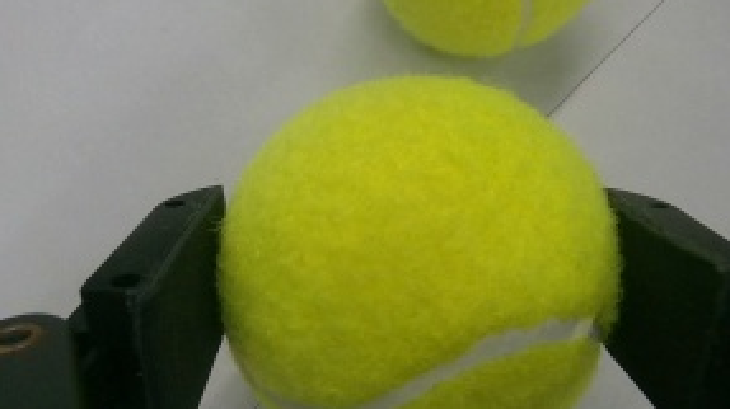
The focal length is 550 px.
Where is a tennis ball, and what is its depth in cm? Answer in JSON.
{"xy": [415, 265], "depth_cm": 7.6}
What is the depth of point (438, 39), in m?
0.14
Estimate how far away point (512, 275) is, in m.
0.08
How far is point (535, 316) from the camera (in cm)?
7.7
